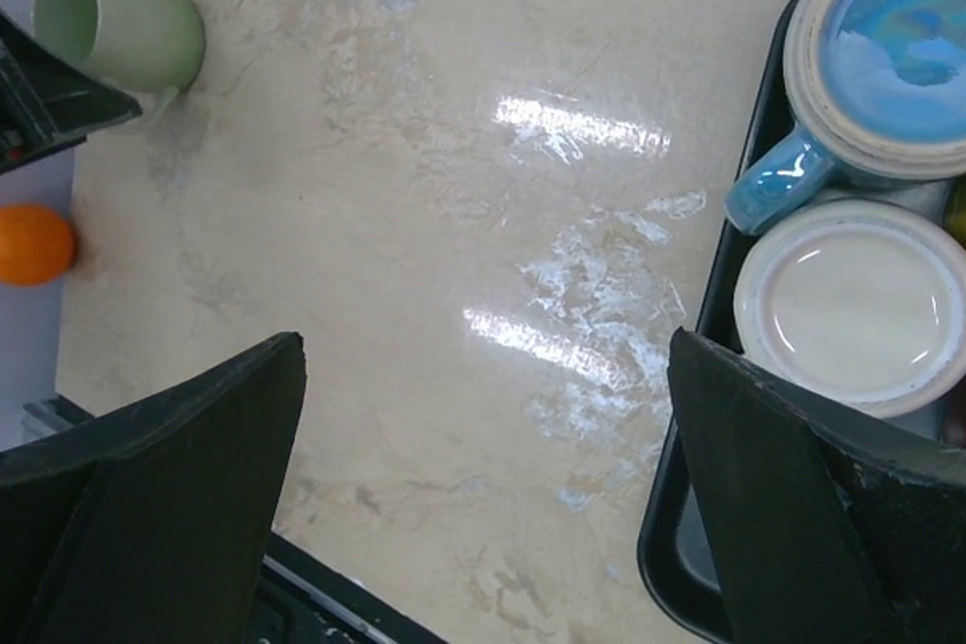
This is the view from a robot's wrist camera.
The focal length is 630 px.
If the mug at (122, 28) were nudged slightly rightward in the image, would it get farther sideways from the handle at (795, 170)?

no

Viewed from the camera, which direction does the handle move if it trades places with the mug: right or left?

left

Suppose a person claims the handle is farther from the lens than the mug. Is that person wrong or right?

wrong

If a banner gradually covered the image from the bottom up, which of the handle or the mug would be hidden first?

the handle

